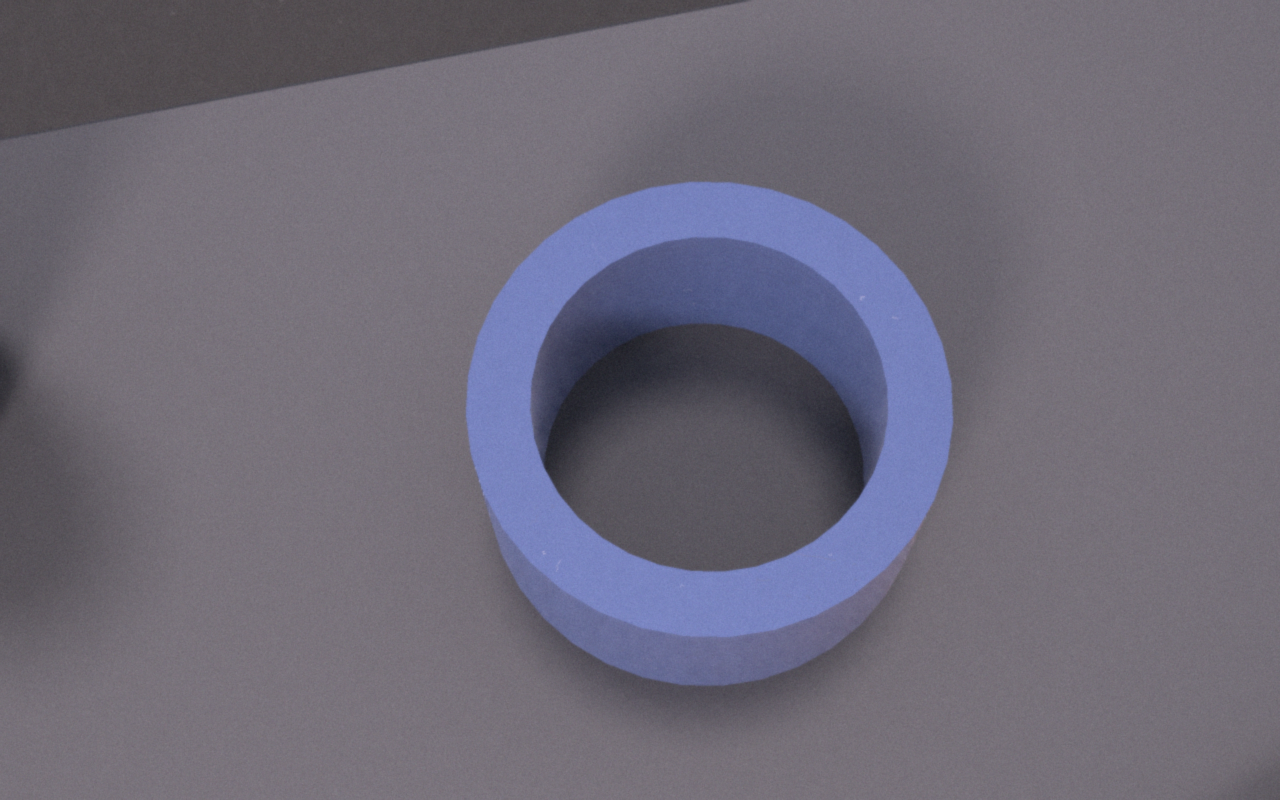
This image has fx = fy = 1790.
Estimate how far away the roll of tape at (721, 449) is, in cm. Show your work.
Actual size ≈ 11.1 cm
Edge pixels: (644, 190), (787, 670)
Size in the image = √((787 − 644)² + (670 − 190)²) = 501 px
Depth = focal length × actual size ÷ size in the image = 1790 × 11.1 ÷ 501 = 39.7 cm
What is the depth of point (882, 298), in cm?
38.7
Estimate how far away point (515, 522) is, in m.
0.37
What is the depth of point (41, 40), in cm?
137.2
